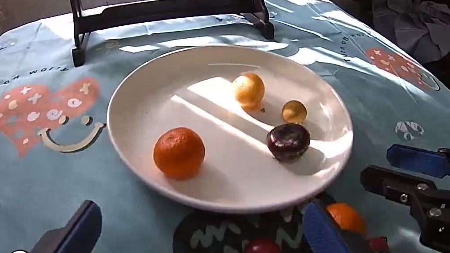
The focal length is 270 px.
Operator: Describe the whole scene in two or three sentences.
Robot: A plain white plate with four round, fruit-like items rests on a blue-green tablecloth printed with hearts and smiles, with bright sunlight falling across it. A black stand is behind the plate, and more orange and red round items lie in front of it. Dark and blue gripper parts show along the bottom and right edges.
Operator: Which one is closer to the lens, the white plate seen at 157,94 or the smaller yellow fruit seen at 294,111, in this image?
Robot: the smaller yellow fruit
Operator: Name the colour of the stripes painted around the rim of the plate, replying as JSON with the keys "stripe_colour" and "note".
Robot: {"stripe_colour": null, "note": "The plate's rim has no painted stripes; it is plain white."}
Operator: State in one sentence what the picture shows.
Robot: A white plate holding an orange fruit, two yellowish round fruits and a dark, shiny round fruit sits on a patterned blue-green tablecloth.
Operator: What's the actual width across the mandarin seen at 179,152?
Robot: 44 mm
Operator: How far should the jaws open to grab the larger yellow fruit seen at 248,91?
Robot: 35 mm
